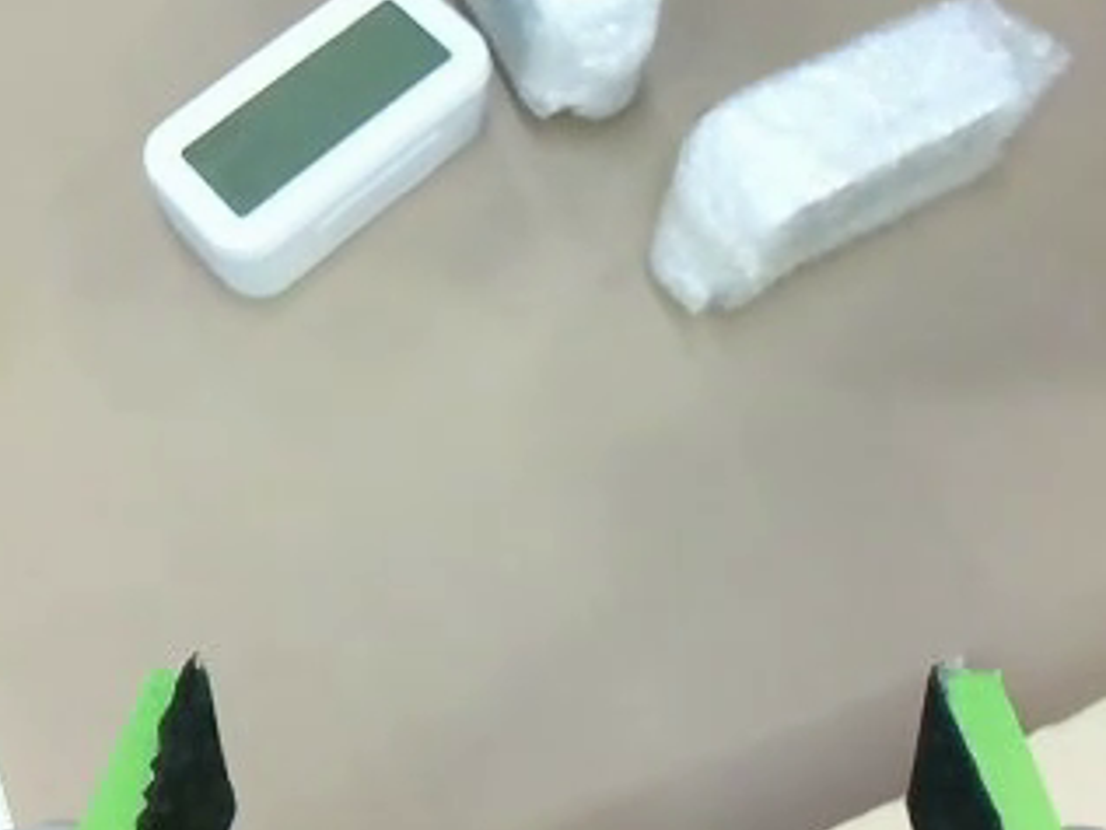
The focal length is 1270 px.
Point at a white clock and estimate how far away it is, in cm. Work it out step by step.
Location: (313, 124)
Edge pixels: (181, 237), (466, 23)
Size in pixels = √((466 − 181)² + (237 − 23)²) = 356 px
True size ≈ 14.0 cm
Distance from the camera = focal length × true size ÷ size in pixels = 1270 × 14.0 ÷ 356 = 49.9 cm
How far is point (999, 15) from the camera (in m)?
0.476
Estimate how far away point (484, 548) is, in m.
0.469
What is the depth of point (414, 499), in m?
0.474
